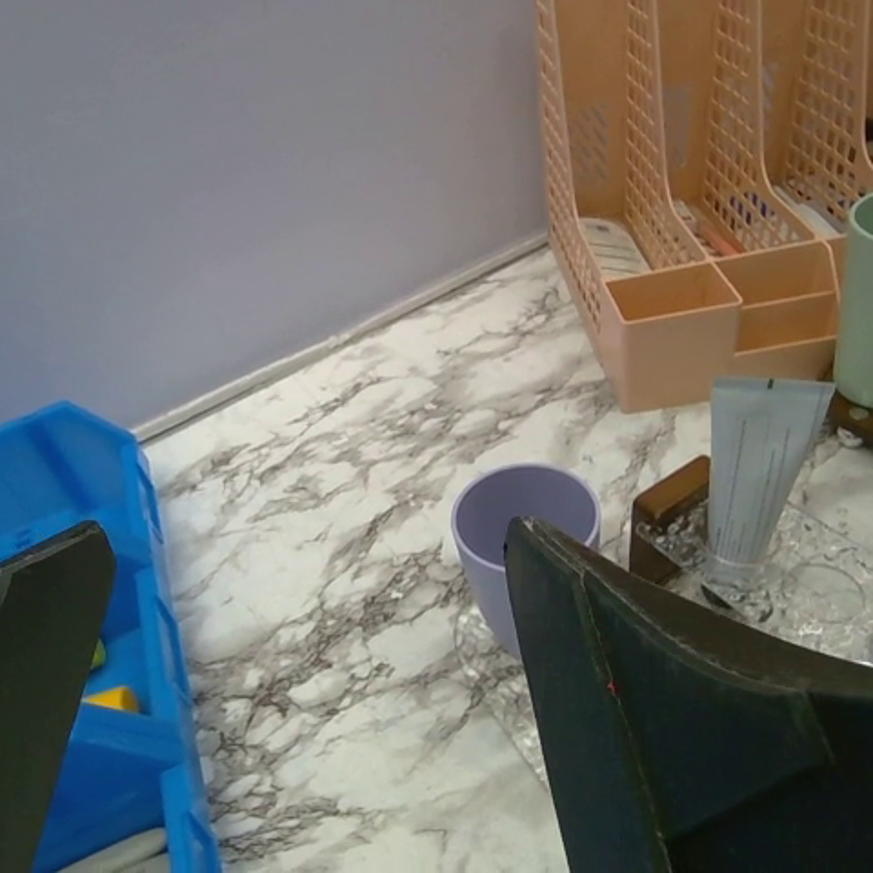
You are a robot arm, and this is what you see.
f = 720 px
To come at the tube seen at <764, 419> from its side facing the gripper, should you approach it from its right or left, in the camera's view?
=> Left.
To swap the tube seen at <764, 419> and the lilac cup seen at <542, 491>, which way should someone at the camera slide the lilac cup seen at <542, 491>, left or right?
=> Right.
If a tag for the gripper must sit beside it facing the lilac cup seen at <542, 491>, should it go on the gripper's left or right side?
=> Right.
